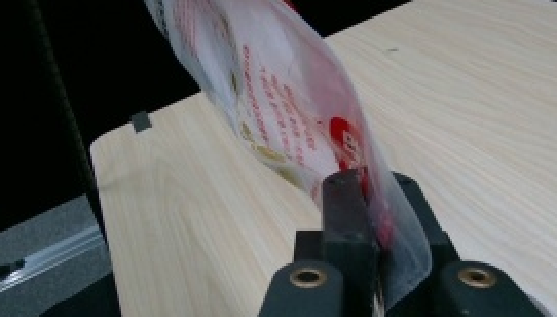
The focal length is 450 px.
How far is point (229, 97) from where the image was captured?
0.559 feet

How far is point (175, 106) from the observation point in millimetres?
587

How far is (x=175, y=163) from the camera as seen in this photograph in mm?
482

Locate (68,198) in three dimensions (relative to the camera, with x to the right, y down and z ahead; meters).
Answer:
(-0.597, 0.117, 1.339)

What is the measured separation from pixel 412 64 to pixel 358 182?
0.44 metres

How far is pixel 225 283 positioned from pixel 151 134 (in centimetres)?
26.1

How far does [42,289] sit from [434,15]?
1243 mm

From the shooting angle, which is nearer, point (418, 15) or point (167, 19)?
point (167, 19)

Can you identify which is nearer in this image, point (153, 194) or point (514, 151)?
point (514, 151)

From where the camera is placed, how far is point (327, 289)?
6.9cm

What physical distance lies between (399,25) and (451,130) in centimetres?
25.1

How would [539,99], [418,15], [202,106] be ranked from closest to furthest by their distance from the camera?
1. [539,99]
2. [202,106]
3. [418,15]

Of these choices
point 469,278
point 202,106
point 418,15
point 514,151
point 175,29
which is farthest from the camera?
point 418,15

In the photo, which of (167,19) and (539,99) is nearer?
(167,19)

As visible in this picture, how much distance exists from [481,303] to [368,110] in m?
0.41

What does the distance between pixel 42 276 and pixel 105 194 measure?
1032 mm

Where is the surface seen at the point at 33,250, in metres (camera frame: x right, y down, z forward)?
(-0.741, 0.281, 1.425)

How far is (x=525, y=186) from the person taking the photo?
327 millimetres

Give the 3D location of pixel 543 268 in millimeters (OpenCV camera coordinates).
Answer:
(172, 71, 270)

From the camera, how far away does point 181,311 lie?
32.7 centimetres

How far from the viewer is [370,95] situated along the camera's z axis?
1.584ft

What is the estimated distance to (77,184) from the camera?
4.351ft

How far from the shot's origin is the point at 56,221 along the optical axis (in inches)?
59.26
